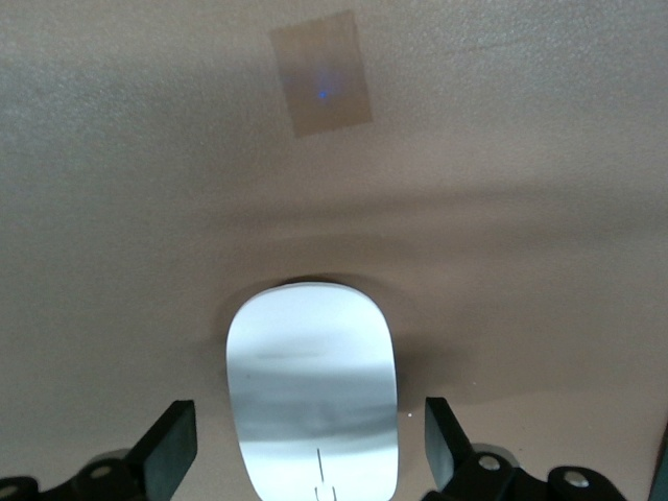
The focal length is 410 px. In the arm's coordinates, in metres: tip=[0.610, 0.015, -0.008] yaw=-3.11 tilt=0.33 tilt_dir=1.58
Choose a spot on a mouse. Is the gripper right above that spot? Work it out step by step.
Mouse: at (313, 386)
Spot straight below the gripper: (311, 407)
Offset right in the picture ~ 0.003 m
Offset up in the picture ~ 0.023 m
Picture right, in the arm's axes = (cos(yaw), sin(yaw)) = (cos(-3.11), sin(-3.11)) = (-1.000, -0.032)
Picture up, in the arm's axes = (-sin(yaw), cos(yaw)) = (0.032, -1.000)
Move = offset right * picture right + offset up * picture up = 0.003 * (-1.000, -0.032) + 0.023 * (0.032, -1.000) = (-0.002, -0.023) m
Goal = tip + move = (0.610, 0.015) + (-0.002, -0.023) = (0.608, -0.008) m
Length of the move = sqrt((-0.002)**2 + (-0.023)**2) = 0.023 m
Lined up (within 0.02 m)? 0.023 >= 0.02, so no
